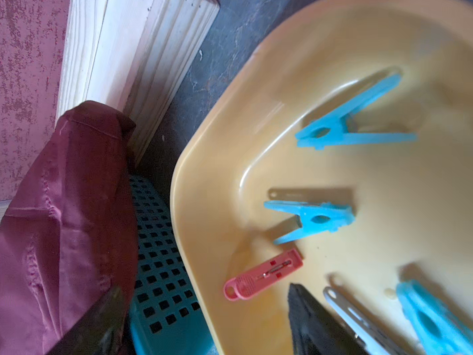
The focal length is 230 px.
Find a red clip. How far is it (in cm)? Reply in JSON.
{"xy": [257, 279], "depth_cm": 13.9}
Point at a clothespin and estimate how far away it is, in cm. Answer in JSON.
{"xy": [325, 132], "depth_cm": 13.6}
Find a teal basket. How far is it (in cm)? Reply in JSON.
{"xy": [168, 326], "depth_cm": 16.3}
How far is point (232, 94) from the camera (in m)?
0.113
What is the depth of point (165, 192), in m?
0.290
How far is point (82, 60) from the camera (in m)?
0.403
